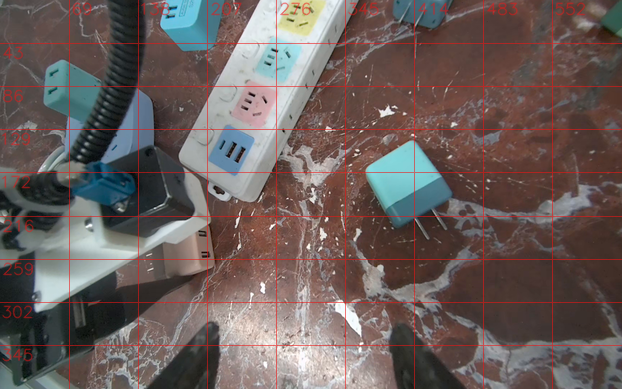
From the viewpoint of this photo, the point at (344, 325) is 188 mm away.
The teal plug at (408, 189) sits 170 mm from the camera.
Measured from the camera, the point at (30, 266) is 119 mm away.
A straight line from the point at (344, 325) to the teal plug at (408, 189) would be 108 mm long.
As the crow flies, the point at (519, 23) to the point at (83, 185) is 298 mm.
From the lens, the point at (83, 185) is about 88 mm away.
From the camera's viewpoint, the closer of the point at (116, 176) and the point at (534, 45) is the point at (116, 176).
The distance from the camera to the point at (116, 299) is 143 mm.
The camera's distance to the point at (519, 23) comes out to 198 mm.
